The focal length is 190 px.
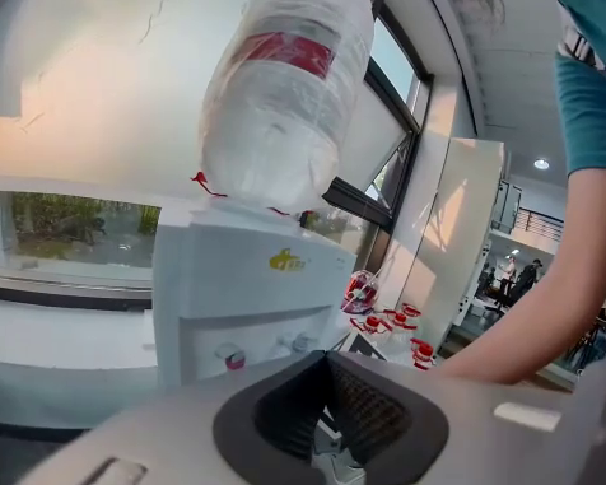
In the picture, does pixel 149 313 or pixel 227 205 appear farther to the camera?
pixel 149 313

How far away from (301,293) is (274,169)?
170 mm

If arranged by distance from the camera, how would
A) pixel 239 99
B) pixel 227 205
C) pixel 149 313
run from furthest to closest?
pixel 149 313
pixel 227 205
pixel 239 99

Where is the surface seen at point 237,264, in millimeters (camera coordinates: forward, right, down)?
(199, -70, 22)

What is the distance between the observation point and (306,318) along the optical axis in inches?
11.59

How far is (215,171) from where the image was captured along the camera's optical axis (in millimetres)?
253

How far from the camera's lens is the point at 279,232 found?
0.231 meters

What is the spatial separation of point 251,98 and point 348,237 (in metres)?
1.411

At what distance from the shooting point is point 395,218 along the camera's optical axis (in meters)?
1.445

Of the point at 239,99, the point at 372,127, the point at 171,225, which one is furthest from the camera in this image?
the point at 372,127

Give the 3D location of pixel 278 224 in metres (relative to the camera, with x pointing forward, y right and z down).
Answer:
(0.287, -0.037, -0.027)

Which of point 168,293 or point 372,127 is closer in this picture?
point 168,293

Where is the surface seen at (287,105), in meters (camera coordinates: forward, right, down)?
(0.223, -0.023, -0.177)

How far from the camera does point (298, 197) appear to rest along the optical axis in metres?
0.268

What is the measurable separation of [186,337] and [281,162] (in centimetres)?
23.8

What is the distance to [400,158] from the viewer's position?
1.434 metres

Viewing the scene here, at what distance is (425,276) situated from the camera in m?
1.206

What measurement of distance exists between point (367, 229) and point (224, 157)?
1.550m

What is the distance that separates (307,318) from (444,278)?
1263 millimetres

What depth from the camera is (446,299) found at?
1.064m

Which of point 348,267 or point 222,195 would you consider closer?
point 222,195

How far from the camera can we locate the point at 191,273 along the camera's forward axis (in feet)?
0.572

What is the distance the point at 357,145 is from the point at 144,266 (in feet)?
4.311
